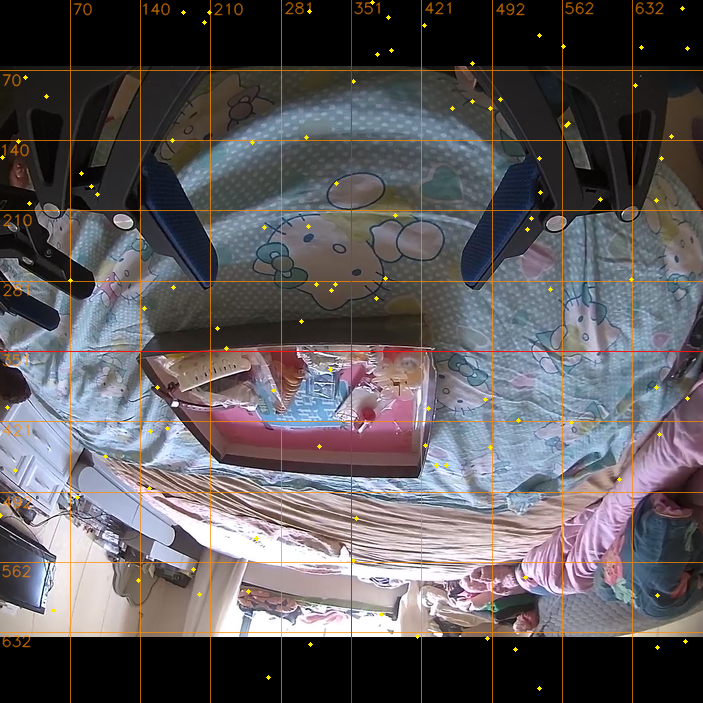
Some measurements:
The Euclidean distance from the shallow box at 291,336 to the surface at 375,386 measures 99 mm.
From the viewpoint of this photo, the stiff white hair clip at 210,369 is 258 mm away.
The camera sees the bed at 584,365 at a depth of 243 mm.
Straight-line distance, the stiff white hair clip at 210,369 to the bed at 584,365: 373 mm.
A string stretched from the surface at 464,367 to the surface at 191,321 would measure 273 mm.
